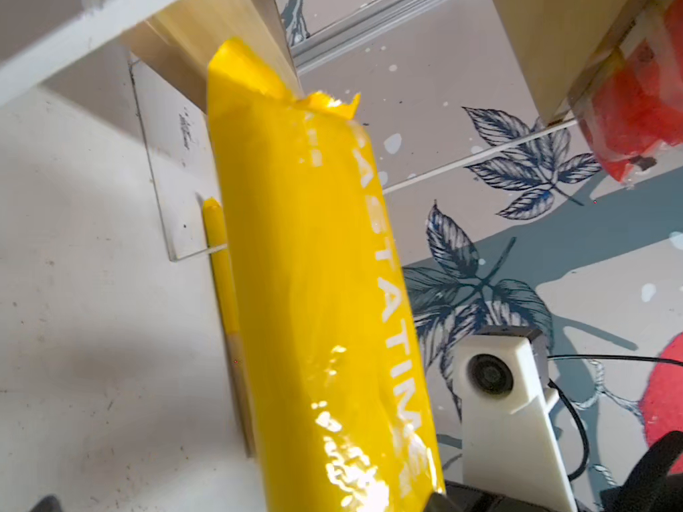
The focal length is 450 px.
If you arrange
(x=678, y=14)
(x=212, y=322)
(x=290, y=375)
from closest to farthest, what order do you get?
1. (x=290, y=375)
2. (x=678, y=14)
3. (x=212, y=322)

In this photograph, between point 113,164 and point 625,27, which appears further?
point 113,164

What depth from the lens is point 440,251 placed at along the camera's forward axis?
811mm

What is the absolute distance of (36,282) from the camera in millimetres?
242

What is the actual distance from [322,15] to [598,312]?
0.63 metres

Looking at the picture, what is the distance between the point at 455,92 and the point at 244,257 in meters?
0.77

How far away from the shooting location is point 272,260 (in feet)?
0.47

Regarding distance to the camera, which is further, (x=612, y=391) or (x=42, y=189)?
(x=612, y=391)

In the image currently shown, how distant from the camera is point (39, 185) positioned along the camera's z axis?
0.27m

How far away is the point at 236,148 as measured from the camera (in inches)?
5.46

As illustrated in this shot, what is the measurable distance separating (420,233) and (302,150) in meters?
0.69

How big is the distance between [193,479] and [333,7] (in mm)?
760

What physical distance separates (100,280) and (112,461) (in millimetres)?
116

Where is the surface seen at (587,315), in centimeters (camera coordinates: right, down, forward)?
(34.4, 8.1, 75.9)

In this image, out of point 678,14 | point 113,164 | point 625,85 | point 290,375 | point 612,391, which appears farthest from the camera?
point 612,391

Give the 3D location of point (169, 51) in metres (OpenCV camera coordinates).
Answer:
(-0.057, -0.063, 0.141)

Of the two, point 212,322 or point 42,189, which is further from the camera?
point 212,322

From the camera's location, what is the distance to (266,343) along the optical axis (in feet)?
0.47

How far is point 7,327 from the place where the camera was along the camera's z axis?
0.699ft

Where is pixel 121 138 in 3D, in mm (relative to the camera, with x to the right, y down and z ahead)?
(-202, -101, 382)

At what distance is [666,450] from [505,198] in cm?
53.0

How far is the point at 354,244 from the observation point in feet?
0.53

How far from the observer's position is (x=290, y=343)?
0.464 feet
